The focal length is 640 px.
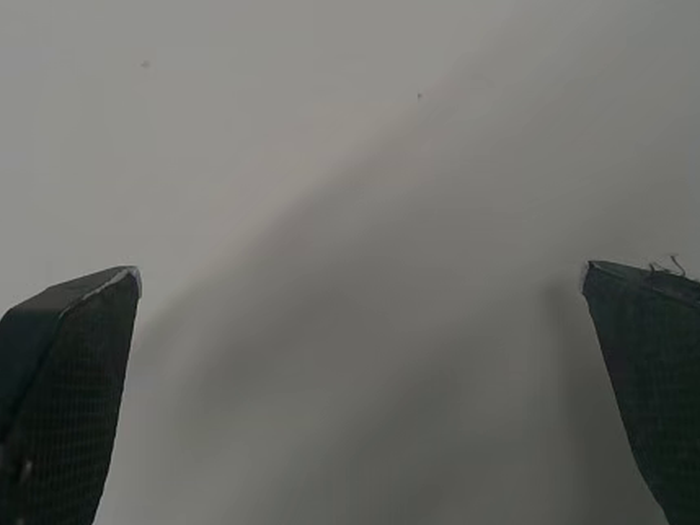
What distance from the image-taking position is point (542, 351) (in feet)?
0.36

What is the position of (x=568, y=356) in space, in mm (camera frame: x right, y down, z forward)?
(36, 15, 108)

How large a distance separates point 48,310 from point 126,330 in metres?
0.02

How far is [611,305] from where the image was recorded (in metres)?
0.10

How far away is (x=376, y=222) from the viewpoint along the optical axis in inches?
4.94

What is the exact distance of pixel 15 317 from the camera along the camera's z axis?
0.07 meters

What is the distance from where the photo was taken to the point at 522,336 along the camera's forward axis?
110 mm

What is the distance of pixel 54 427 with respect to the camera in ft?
0.22

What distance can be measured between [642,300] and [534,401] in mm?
27

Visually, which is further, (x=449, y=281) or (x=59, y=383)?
(x=449, y=281)

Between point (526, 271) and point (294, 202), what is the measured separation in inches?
1.87

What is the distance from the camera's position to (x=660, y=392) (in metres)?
0.08

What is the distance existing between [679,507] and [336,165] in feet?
0.27

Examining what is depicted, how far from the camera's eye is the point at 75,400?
0.07 meters

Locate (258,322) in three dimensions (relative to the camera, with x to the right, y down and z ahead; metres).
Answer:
(-0.018, 0.011, 0.124)

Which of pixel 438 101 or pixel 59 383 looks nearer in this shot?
pixel 59 383

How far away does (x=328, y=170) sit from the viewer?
13.2cm

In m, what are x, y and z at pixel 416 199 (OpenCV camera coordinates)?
(0.013, -0.012, 0.125)
